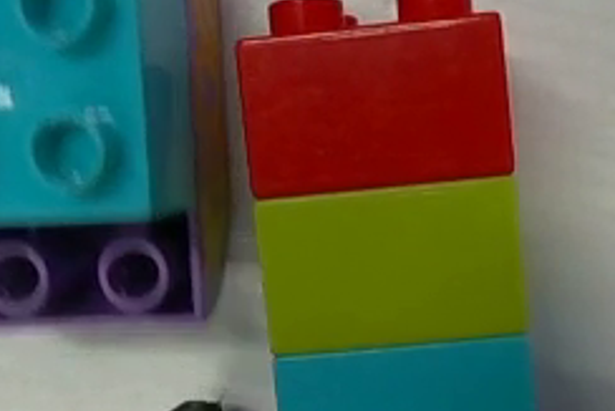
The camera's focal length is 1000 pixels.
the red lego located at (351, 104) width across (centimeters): 2
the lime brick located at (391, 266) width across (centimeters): 2
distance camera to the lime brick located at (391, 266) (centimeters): 12
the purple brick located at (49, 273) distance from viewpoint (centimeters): 13
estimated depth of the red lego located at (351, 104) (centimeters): 12
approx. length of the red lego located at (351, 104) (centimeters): 3
